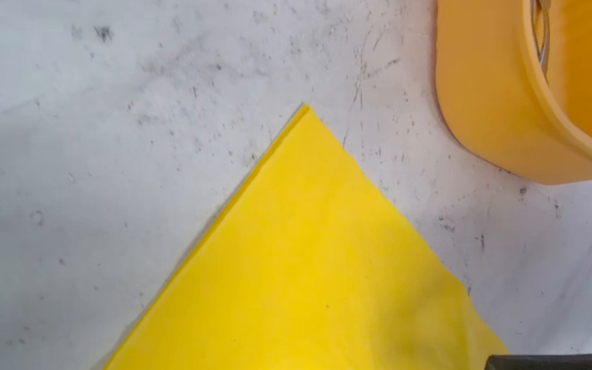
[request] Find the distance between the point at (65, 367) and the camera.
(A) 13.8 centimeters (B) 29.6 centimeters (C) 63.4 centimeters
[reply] (A) 13.8 centimeters
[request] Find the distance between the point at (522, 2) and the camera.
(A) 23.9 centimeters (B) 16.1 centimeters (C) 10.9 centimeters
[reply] (A) 23.9 centimeters
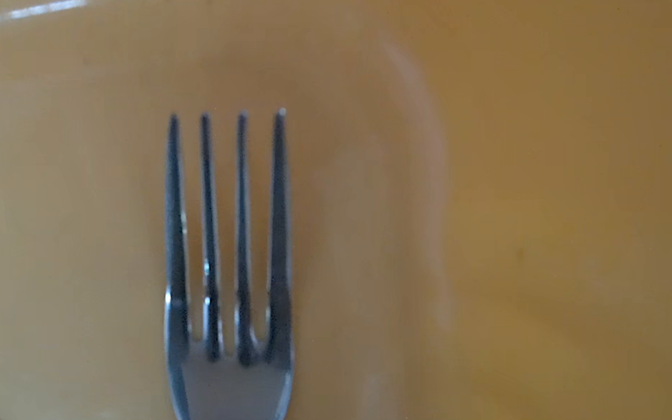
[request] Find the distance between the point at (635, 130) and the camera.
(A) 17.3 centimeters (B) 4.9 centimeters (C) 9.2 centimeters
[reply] (C) 9.2 centimeters
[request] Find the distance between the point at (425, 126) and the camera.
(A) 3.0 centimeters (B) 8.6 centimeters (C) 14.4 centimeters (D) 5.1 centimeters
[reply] (B) 8.6 centimeters
